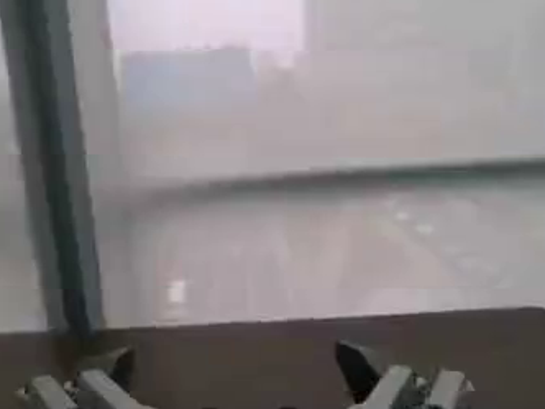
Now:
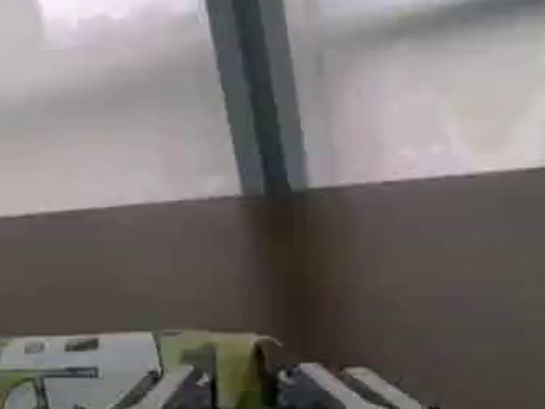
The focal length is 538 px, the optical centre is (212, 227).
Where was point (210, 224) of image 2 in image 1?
[5, 372]
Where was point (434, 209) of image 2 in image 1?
[185, 367]
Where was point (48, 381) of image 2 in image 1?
out of view
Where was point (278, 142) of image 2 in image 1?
[81, 287]
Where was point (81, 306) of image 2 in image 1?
out of view
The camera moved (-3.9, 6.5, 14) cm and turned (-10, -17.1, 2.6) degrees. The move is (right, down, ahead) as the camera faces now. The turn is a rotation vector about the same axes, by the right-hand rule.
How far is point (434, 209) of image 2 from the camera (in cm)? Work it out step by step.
Match in image 1: (185, 367)
Lens distortion: small
With the camera's turn undone = (185, 367) rotated by (10, 17.1, -2.6) degrees = (351, 270)
Shift in x = 351 − 434 = -83 px
Pixels from centre = 351 − 212 = 139 px
Depth = (focal length × move right − pixels from centre × move ahead) / shift = (538 × (-3.9) − 139 × 14) / (-83) = (-2098.2 − 1946) / (-83) = -4044.2 / (-83) = 48.7 cm
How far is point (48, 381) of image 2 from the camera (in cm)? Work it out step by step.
Match in image 1: out of view, so can't triangulate
Estimated depth ≈ 25.1 cm
